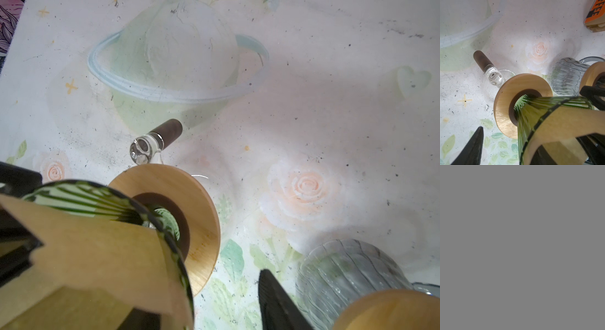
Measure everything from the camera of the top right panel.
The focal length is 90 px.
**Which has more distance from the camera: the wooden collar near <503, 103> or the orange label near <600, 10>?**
orange label

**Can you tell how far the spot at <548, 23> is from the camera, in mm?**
274

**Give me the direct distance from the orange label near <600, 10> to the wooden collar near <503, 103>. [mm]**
372

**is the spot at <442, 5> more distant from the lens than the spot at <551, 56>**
no

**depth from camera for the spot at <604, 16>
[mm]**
306

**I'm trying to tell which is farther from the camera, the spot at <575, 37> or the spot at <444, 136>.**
spot at <575, 37>

